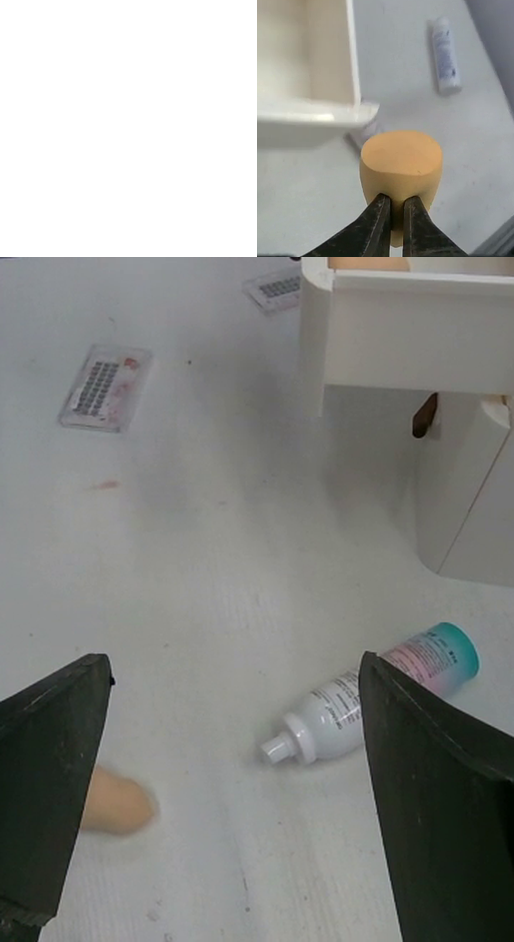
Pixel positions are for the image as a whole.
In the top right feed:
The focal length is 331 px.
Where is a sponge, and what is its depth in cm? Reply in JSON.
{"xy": [401, 164], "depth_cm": 13.9}
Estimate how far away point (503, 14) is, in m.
0.788
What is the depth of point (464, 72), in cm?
70.5
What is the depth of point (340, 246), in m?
0.087
